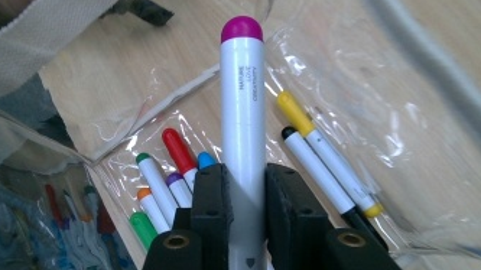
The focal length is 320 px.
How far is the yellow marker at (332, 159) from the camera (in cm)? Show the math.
True size ≈ 13.3 cm
Edge pixels: (280, 93), (376, 214)
Size in pixels = √((376 - 280)² + (214 - 93)²) = 154 px
Distance = focal length × true size / size in pixels = 320 × 13.3 / 154 = 27.6 cm
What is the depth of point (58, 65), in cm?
33.2
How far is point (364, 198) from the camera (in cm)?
26.1
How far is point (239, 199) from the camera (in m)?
0.107
